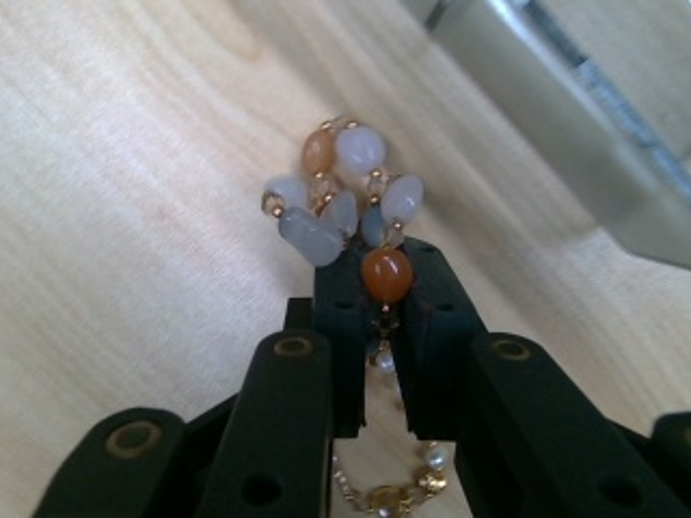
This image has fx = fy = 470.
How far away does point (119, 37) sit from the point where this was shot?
approx. 0.100 metres

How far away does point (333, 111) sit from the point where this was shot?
approx. 0.103 metres

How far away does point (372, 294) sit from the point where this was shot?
approx. 0.087 metres

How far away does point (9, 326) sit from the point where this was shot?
approx. 0.109 metres

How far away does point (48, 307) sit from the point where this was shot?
approx. 0.109 metres

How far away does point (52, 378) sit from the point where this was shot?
approx. 0.111 metres

